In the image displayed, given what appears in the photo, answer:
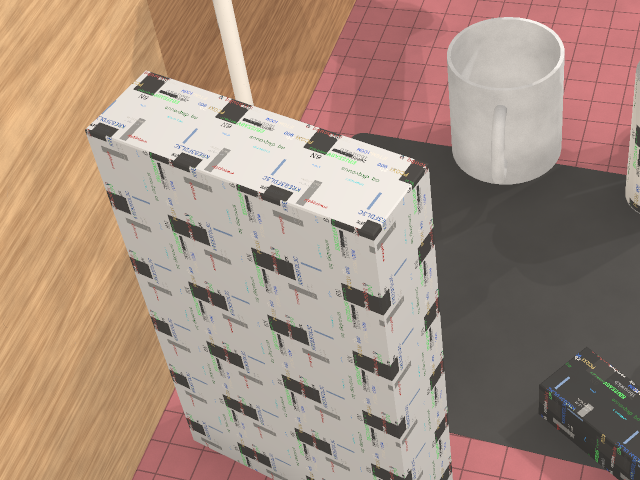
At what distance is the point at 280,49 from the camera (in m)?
2.314

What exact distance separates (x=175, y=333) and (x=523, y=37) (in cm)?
41.3

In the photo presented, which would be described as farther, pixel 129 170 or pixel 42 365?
pixel 42 365

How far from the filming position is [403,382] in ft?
2.177

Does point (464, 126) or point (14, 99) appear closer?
point (464, 126)

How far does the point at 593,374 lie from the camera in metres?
0.812

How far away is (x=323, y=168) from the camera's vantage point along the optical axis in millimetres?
600

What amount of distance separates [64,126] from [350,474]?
0.609 m

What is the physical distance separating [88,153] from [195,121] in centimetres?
67.5

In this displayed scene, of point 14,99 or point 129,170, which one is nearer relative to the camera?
point 129,170

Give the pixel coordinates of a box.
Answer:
(282, 283)

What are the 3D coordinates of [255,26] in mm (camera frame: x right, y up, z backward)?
(-127, 419, -2374)

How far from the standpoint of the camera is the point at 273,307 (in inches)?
26.12

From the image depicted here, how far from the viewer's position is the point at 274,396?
73.9 cm

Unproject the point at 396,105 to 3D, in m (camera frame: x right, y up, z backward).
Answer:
(0.068, 0.120, -1.077)

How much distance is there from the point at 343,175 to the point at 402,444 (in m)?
0.184

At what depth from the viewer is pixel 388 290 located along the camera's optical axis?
0.603m

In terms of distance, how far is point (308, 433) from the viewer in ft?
2.455
